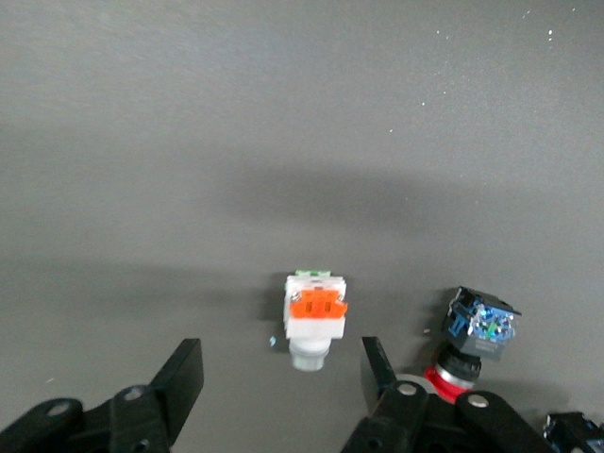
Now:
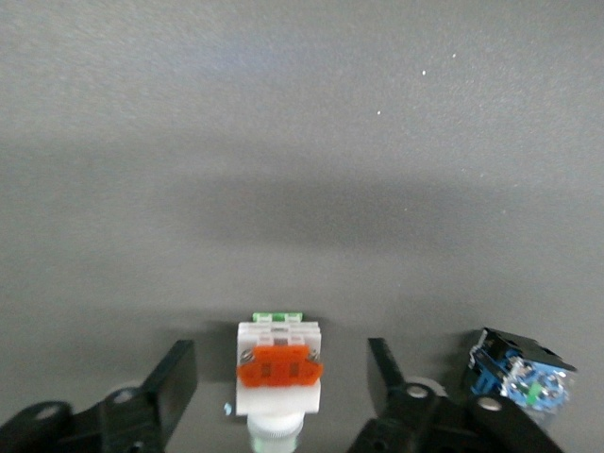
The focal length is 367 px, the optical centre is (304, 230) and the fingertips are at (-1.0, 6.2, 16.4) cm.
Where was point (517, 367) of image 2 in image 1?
[480, 311]
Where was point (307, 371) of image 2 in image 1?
[336, 308]
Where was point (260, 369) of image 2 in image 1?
[305, 306]
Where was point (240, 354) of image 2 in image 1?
[289, 296]
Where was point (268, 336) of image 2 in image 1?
[309, 284]
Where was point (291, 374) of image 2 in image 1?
[325, 310]
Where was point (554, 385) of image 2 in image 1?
[505, 325]
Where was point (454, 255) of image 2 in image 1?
[440, 232]
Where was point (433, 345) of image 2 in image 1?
[423, 298]
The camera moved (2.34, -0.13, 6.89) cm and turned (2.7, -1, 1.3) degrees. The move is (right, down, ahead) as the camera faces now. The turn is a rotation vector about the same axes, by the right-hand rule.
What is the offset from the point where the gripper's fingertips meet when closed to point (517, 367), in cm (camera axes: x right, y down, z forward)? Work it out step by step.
Same point in image 1: (480, 311)
Lens distortion: small
Corrected for the turn = (480, 311) rotated by (-2.7, 1, -1.3) degrees = (492, 326)
Parallax in y = 326 - 367 = -41 px
Pixels from centre = 326 - 230 = 96 px
Depth = (focal length * move down - pixels from centre * move ahead) / parallax = (367 * (-0.13) - 96 * 6.89) / (-41) = (-47.71 - 661.44) / (-41) = -709.15 / (-41) = 17.3 cm
Right of the camera: about 10.2 cm
Down from the camera: about 6.5 cm
From the fingertips = (right, down, depth) - fingertips = (10.2, 6.5, 17.3) - (-1.0, 6.2, 16.4) = (11.2, 0.3, 0.9) cm
Would closing now pinch that exact spot? no
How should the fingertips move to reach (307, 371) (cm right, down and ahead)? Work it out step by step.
Same point in image 1: (336, 308)
Lens distortion: small
Corrected for the turn = (336, 308) rotated by (-2.7, 1, -1.3) degrees = (345, 326)
Parallax in y = 326 - 371 = -45 px
Pixels from centre = 326 - 230 = 96 px
Depth = (focal length * move down - pixels from centre * move ahead) / parallax = (367 * (-0.13) - 96 * 6.89) / (-45) = (-47.71 - 661.44) / (-45) = -709.15 / (-45) = 15.8 cm
Right of the camera = (x - centre x) * depth / focal length = (307 - 304) * 15.8 / 367 = 0.1 cm
Down from the camera = (y - centre y) * depth / focal length = (371 - 230) * 15.8 / 367 = 6.1 cm
From the fingertips = (right, down, depth) - fingertips = (0.1, 6.1, 15.8) - (-1.0, 6.2, 16.4) = (1.1, -0.1, -0.6) cm
Would closing now pinch that exact spot? yes
